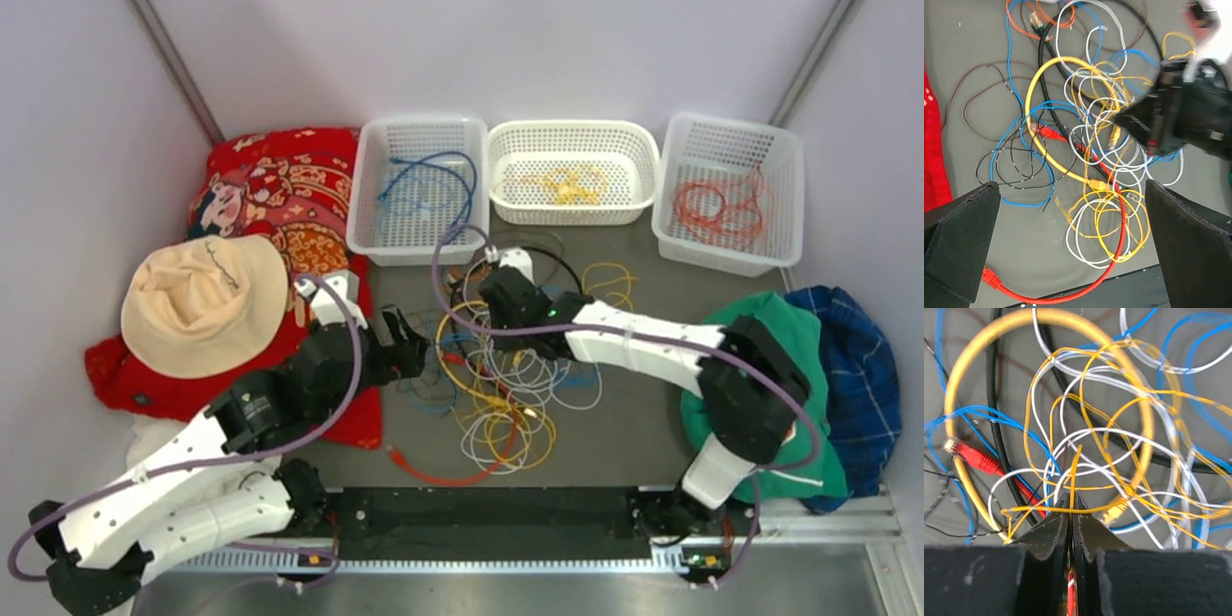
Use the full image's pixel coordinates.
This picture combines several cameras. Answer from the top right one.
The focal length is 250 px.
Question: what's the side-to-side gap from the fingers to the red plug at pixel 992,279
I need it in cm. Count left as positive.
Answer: 9.6

